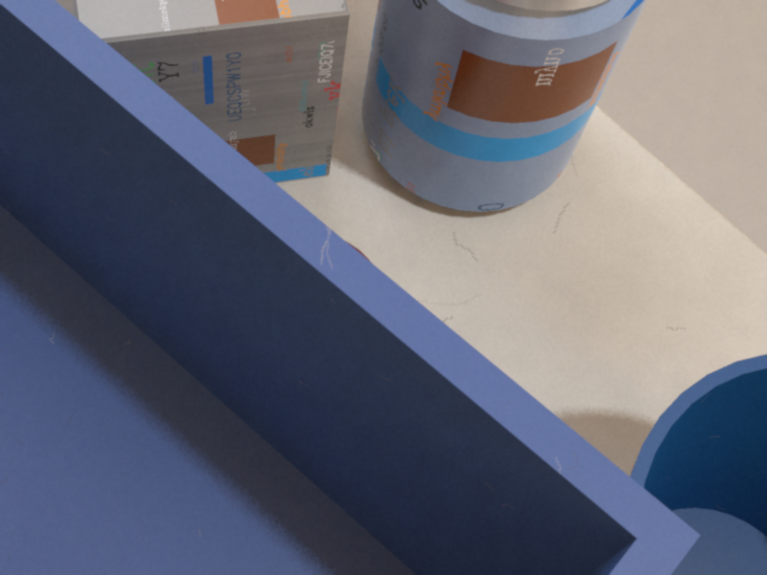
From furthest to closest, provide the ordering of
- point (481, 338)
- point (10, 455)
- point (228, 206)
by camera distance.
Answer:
1. point (481, 338)
2. point (10, 455)
3. point (228, 206)

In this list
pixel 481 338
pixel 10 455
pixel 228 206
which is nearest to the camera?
pixel 228 206

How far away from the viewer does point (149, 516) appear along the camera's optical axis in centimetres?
29.7

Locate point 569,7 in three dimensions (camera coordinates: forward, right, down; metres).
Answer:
(0.261, 0.041, -0.061)

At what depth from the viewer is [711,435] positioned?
275mm

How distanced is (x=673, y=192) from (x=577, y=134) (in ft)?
0.160

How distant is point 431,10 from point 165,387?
119 mm

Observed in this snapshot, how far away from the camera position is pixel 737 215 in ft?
3.876

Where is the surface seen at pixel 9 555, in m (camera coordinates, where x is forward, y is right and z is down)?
(0.290, -0.091, 0.065)

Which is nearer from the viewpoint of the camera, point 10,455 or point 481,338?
point 10,455

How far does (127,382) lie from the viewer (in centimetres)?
31.1

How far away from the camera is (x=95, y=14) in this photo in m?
0.270

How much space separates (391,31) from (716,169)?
967mm

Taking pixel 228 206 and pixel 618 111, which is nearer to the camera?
pixel 228 206

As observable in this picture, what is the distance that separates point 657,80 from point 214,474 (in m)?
1.024

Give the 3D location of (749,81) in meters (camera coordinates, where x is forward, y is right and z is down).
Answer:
(1.251, 0.382, -0.215)

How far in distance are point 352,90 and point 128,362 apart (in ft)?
0.354

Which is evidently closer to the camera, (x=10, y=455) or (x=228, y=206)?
(x=228, y=206)

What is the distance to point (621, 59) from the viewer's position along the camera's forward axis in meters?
1.245

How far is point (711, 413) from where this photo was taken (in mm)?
262

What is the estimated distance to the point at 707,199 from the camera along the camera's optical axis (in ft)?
3.888

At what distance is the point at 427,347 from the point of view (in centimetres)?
19.7

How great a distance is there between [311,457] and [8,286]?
0.097 meters
